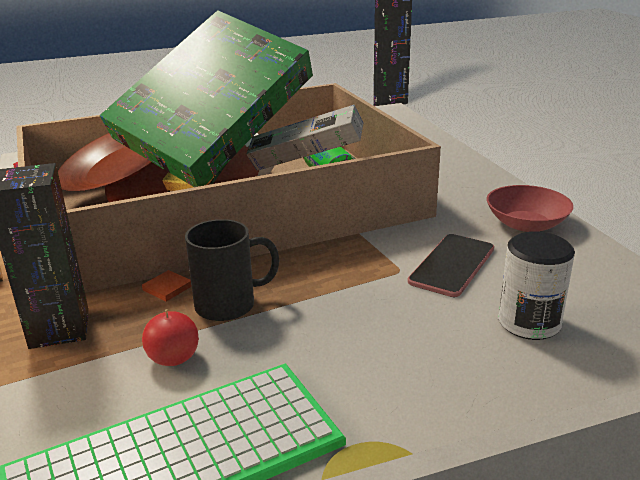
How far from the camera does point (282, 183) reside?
0.95 metres

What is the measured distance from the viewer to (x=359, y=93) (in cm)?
400.7

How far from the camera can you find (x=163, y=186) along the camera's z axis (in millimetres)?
1095

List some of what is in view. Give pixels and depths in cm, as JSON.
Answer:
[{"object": "can", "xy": [535, 284], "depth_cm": 75.5}, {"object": "mug", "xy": [224, 268], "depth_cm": 80.7}]

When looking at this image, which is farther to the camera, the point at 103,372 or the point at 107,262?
the point at 107,262

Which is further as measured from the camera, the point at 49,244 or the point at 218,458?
the point at 49,244

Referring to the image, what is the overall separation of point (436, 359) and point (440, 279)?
16.1 cm

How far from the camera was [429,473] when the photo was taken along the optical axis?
17.70 inches

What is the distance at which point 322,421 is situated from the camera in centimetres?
65.9

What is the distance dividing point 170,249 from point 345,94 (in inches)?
21.18

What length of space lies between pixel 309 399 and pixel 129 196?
0.53m

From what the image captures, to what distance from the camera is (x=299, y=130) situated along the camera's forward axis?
1036 millimetres

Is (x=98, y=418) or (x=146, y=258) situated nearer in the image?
(x=98, y=418)

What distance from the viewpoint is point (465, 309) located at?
85.2cm

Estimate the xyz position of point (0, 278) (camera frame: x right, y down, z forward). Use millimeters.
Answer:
(-439, 53, 924)

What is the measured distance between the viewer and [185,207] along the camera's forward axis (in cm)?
90.8

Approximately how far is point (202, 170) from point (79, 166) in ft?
0.94

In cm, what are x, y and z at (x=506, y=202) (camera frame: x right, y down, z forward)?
(30.2, -6.1, 108.9)
